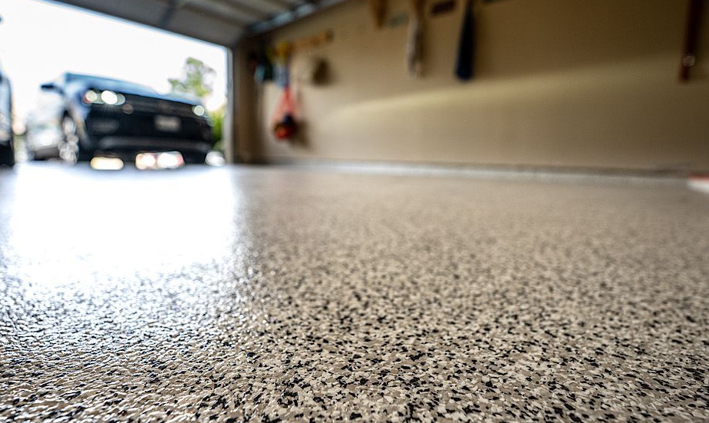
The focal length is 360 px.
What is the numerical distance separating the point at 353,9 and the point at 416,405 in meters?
5.51

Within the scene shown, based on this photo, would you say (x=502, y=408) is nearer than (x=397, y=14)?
Yes

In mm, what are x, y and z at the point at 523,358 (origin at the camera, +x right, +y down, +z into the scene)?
(144, 125, 312)

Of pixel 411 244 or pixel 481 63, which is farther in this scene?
pixel 481 63

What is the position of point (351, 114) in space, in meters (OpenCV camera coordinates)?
(-0.06, -1.37, 5.03)

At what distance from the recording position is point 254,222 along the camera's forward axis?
992mm

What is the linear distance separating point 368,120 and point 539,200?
11.4 ft

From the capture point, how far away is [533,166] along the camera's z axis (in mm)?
3702

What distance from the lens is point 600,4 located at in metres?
3.23

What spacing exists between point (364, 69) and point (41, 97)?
3.98 metres

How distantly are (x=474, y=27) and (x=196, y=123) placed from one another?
3.25 m

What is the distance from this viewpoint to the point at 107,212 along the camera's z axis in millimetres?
1086

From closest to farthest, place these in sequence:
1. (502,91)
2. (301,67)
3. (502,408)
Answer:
(502,408) → (502,91) → (301,67)

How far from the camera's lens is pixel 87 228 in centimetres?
85

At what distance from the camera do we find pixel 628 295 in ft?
1.57

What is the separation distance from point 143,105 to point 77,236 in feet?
11.0

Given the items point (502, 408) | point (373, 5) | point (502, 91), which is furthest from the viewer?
point (373, 5)

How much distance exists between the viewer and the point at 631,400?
26 cm

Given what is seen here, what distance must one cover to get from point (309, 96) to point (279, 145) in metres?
1.05

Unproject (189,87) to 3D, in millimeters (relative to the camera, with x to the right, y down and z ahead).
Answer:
(-4083, -3066, 8650)

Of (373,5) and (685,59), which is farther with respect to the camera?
(373,5)

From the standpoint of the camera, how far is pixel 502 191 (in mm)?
2170

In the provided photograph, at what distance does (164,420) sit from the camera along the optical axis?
0.73ft
